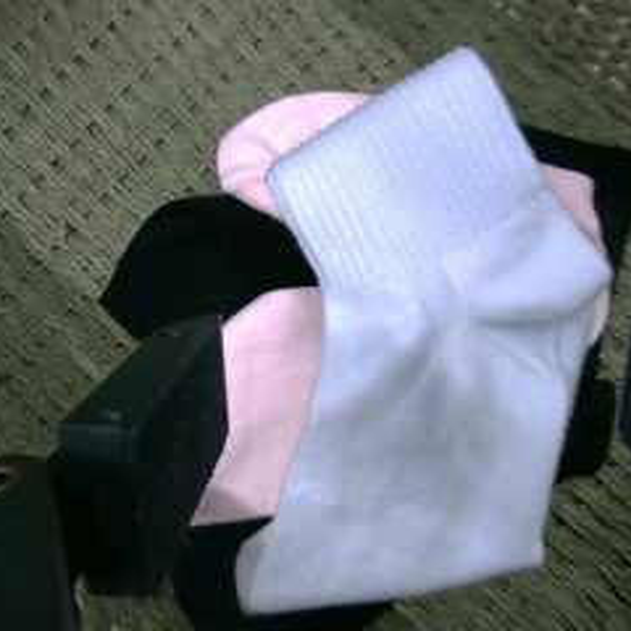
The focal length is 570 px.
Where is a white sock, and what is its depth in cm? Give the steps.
Location: (464, 272)
Edge pixels: (409, 595), (453, 52)
Apparent size = √((453 - 409)² + (595 - 52)²) = 545 px
Actual size ≈ 15.7 cm
Distance from the camera = focal length · actual size / apparent size = 570 · 15.7 / 545 = 16.4 cm
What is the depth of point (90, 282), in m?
0.23
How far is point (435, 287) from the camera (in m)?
0.17
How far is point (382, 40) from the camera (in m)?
0.24
